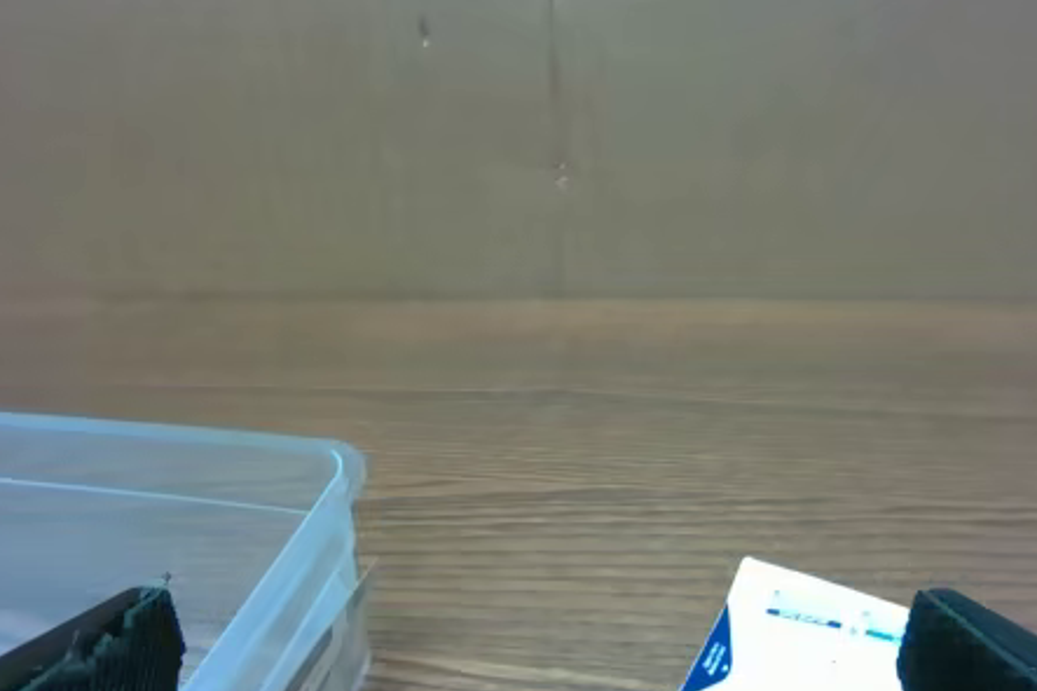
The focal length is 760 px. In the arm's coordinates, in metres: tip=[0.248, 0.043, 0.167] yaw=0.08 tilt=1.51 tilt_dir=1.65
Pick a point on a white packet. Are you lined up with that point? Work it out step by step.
White packet: at (783, 661)
Going straight down, the gripper lands: below the picture
Gap right in the picture ≈ 0.077 m
Gap up in the picture ≈ 0.113 m
Picture right, in the arm's axes = (cos(yaw), sin(yaw)) = (cos(0.08), sin(0.08)) = (0.997, 0.080)
Picture up, in the arm's axes = (-sin(yaw), cos(yaw)) = (-0.080, 0.997)
Move = gap right × picture right + gap up × picture up = 0.077 × (0.997, 0.080) + 0.113 × (-0.080, 0.997) = (0.068, 0.119) m
Target = tip + move = (0.248, 0.043) + (0.068, 0.119) = (0.316, 0.162) m
Length of the move = √(0.068² + 0.119²) = 0.137 m
Lined up (within 0.02 m)? 0.137 ≥ 0.02, so no
